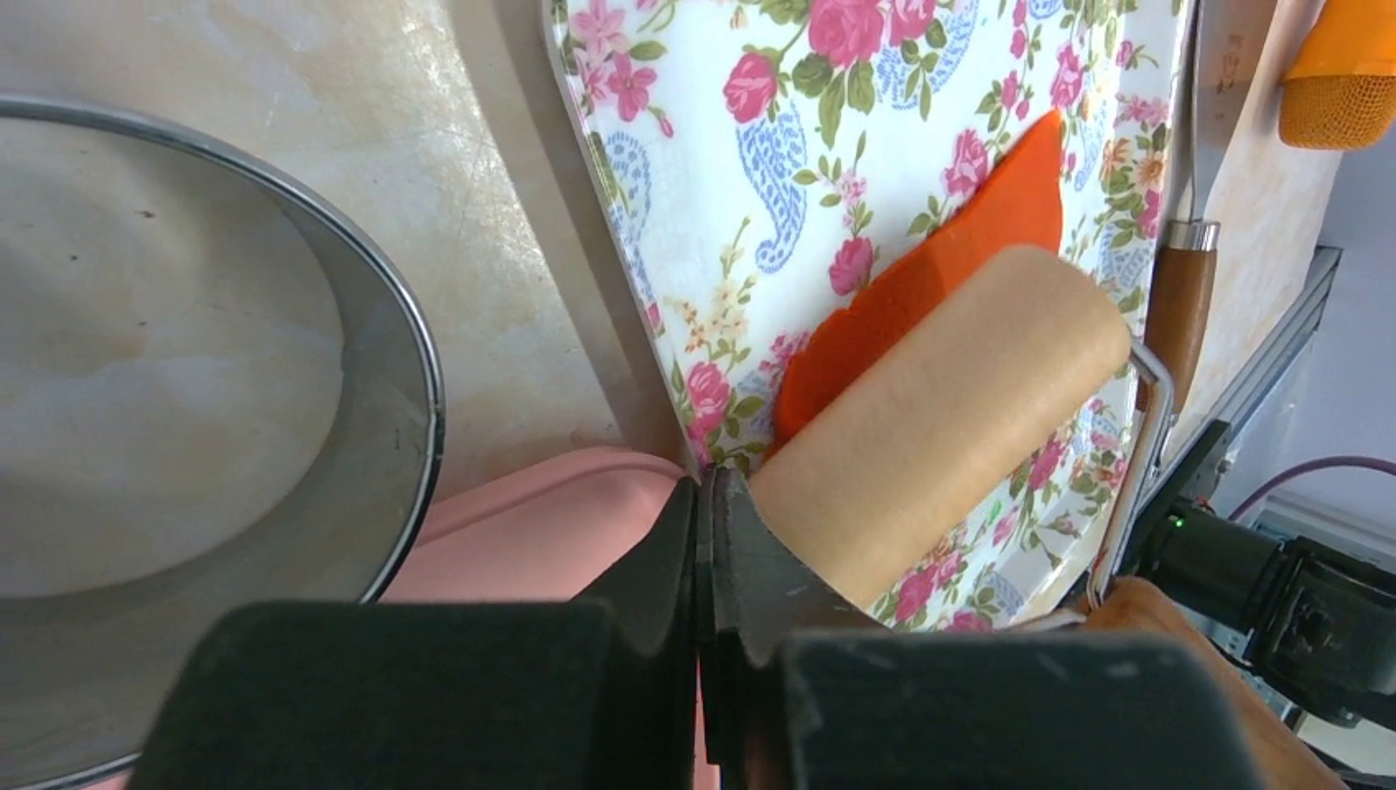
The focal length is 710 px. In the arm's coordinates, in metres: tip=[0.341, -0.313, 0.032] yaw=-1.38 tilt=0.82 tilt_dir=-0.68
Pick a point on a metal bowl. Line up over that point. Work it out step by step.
Metal bowl: at (94, 642)
Spot straight below the gripper: (659, 457)
Error right in the picture ~ -0.100 m
Error up in the picture ~ 0.002 m
Picture right, in the arm's axes = (cos(yaw), sin(yaw)) = (cos(-1.38), sin(-1.38)) = (0.190, -0.982)
Picture up, in the arm's axes = (-sin(yaw), cos(yaw)) = (0.982, 0.190)
Move = error right * picture right + error up * picture up = -0.100 * (0.190, -0.982) + 0.002 * (0.982, 0.190) = (-0.017, 0.099) m
Target = tip + move = (0.341, -0.313) + (-0.017, 0.099) = (0.324, -0.214) m
Length of the move = sqrt((-0.017)**2 + 0.099**2) = 0.100 m
Lined up to begin with (within 0.02 m)? 0.100 >= 0.02, so no
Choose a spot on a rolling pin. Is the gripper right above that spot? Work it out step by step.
Rolling pin: at (932, 427)
Spot straight below the gripper: (659, 457)
Error right in the picture ~ 0.043 m
Error up in the picture ~ 0.010 m
Picture right, in the arm's axes = (cos(yaw), sin(yaw)) = (cos(-1.38), sin(-1.38)) = (0.190, -0.982)
Picture up, in the arm's axes = (-sin(yaw), cos(yaw)) = (0.982, 0.190)
Move = error right * picture right + error up * picture up = 0.043 * (0.190, -0.982) + 0.010 * (0.982, 0.190) = (0.018, -0.040) m
Target = tip + move = (0.341, -0.313) + (0.018, -0.040) = (0.359, -0.353) m
Length of the move = sqrt(0.018**2 + (-0.040)**2) = 0.044 m
Lined up (within 0.02 m)? 0.044 >= 0.02, so no
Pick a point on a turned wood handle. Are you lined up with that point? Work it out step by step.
Turned wood handle: at (1184, 270)
Spot straight below the gripper: (659, 457)
Error right in the picture ~ 0.278 m
Error up in the picture ~ 0.009 m
Picture right, in the arm's axes = (cos(yaw), sin(yaw)) = (cos(-1.38), sin(-1.38)) = (0.190, -0.982)
Picture up, in the arm's axes = (-sin(yaw), cos(yaw)) = (0.982, 0.190)
Move = error right * picture right + error up * picture up = 0.278 * (0.190, -0.982) + 0.009 * (0.982, 0.190) = (0.062, -0.271) m
Target = tip + move = (0.341, -0.313) + (0.062, -0.271) = (0.403, -0.584) m
Length of the move = sqrt(0.062**2 + (-0.271)**2) = 0.278 m
Lined up (within 0.02 m)? 0.278 >= 0.02, so no
